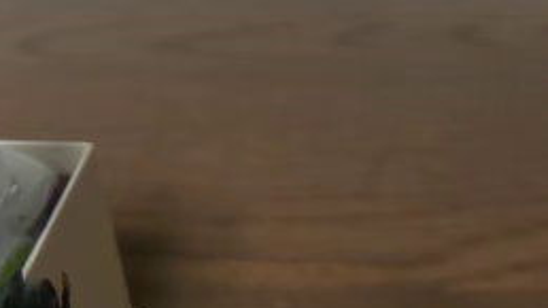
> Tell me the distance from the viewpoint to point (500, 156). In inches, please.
15.7
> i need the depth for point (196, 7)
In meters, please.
0.590
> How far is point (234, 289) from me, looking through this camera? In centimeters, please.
33.5
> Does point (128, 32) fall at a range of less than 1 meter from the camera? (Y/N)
Y
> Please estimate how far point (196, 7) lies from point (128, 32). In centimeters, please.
6.4
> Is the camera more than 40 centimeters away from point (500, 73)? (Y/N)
Y
